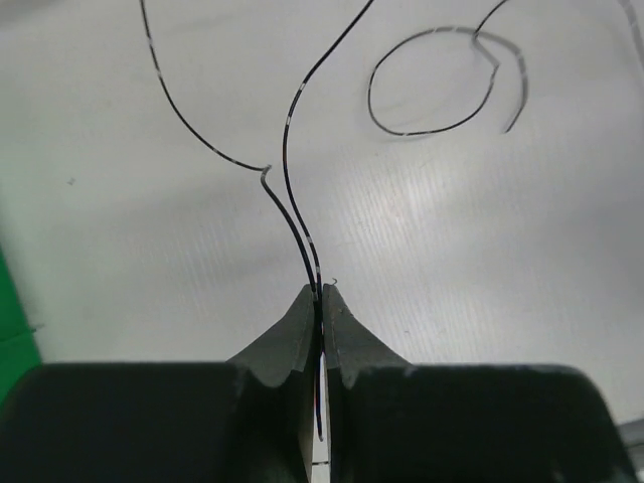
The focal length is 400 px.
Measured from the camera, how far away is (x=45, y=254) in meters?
0.271

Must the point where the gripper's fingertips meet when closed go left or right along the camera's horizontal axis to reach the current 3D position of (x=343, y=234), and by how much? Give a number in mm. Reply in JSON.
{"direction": "right", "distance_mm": 23}

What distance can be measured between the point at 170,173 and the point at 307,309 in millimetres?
192

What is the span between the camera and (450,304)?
0.270m

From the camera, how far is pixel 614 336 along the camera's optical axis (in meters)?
0.272

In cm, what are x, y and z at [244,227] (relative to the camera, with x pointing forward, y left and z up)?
(26.8, 4.6, 1.5)

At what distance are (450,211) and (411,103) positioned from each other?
0.255 feet

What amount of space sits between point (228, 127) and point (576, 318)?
0.902 ft

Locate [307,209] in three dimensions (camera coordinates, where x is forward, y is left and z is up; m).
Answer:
(0.267, 0.004, 0.027)

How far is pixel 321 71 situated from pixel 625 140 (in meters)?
0.215

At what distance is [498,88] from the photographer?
0.262 metres

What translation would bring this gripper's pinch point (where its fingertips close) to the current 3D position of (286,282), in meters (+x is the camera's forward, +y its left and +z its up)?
(0.120, 0.016, -0.005)

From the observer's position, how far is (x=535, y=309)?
27.1 centimetres

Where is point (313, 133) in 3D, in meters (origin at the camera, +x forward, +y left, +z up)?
(0.264, -0.001, 0.078)

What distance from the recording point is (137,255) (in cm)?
27.0

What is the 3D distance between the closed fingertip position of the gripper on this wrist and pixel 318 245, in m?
0.121

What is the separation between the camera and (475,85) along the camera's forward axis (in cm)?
26.2

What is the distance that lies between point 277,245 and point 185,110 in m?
0.109

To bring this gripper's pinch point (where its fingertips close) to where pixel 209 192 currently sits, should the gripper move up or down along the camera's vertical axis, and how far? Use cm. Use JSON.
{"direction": "up", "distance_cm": 5.6}

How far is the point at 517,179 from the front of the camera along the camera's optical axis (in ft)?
0.871

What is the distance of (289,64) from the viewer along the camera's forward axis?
0.858 ft

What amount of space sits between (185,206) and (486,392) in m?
0.259
